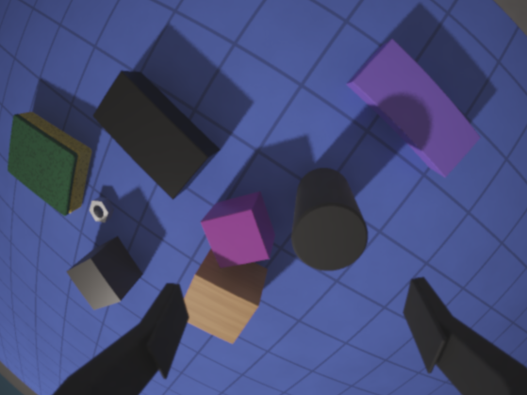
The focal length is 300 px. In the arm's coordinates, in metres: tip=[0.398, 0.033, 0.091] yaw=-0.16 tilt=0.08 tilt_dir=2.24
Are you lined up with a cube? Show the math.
Cube: pixel (239, 230)
Where the gripper would land: (300, 234)
Error right in the picture ≈ -0.040 m
Error up in the picture ≈ -0.016 m
Picture right, in the arm's axes = (cos(yaw), sin(yaw)) = (cos(-0.16), sin(-0.16)) = (0.987, -0.159)
Picture up, in the arm's axes = (-sin(yaw), cos(yaw)) = (0.159, 0.987)
Move = error right × picture right + error up × picture up = -0.040 × (0.987, -0.159) + (-0.016) × (0.159, 0.987) = (-0.042, -0.009) m
Target = tip + move = (0.398, 0.033) + (-0.042, -0.009) = (0.356, 0.024) m
Length of the move = √((-0.042)² + (-0.009)²) = 0.043 m
Lined up (within 0.02 m)? 0.043 ≥ 0.02, so no
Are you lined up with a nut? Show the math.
Nut: pixel (99, 212)
Where the gripper would land: (300, 234)
Error right in the picture ≈ -0.182 m
Error up in the picture ≈ -0.019 m (measured parallel to the ground, though from here the point appears above the landing spot)
Picture right, in the arm's axes = (cos(yaw), sin(yaw)) = (cos(-0.16), sin(-0.16)) = (0.987, -0.159)
Picture up, in the arm's axes = (-sin(yaw), cos(yaw)) = (0.159, 0.987)
Move = error right × picture right + error up × picture up = -0.182 × (0.987, -0.159) + (-0.019) × (0.159, 0.987) = (-0.183, 0.010) m
Target = tip + move = (0.398, 0.033) + (-0.183, 0.010) = (0.215, 0.043) m
Length of the move = √((-0.183)² + 0.010²) = 0.183 m
Lined up (within 0.02 m)? 0.183 ≥ 0.02, so no
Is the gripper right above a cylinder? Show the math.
Cylinder: pixel (327, 222)
Where the gripper would land: (300, 234)
Error right in the picture ≈ 0.013 m
Error up in the picture ≈ 0.007 m
Picture right, in the arm's axes = (cos(yaw), sin(yaw)) = (cos(-0.16), sin(-0.16)) = (0.987, -0.159)
Picture up, in the arm's axes = (-sin(yaw), cos(yaw)) = (0.159, 0.987)
Move = error right × picture right + error up × picture up = 0.013 × (0.987, -0.159) + 0.007 × (0.159, 0.987) = (0.014, 0.005) m
Target = tip + move = (0.398, 0.033) + (0.014, 0.005) = (0.412, 0.038) m
Length of the move = √(0.014² + 0.005²) = 0.015 m
Lined up (within 0.02 m)? 0.015 < 0.02, so yes
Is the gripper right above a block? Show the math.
Block: pixel (415, 107)
Where the gripper would land: (300, 234)
Error right in the picture ≈ 0.070 m
Error up in the picture ≈ 0.060 m
Picture right, in the arm's axes = (cos(yaw), sin(yaw)) = (cos(-0.16), sin(-0.16)) = (0.987, -0.159)
Picture up, in the arm's axes = (-sin(yaw), cos(yaw)) = (0.159, 0.987)
Move = error right × picture right + error up × picture up = 0.070 × (0.987, -0.159) + 0.060 × (0.159, 0.987) = (0.079, 0.048) m
Target = tip + move = (0.398, 0.033) + (0.079, 0.048) = (0.477, 0.081) m
Length of the move = √(0.079² + 0.048²) = 0.092 m
Lined up (within 0.02 m)? 0.092 ≥ 0.02, so no
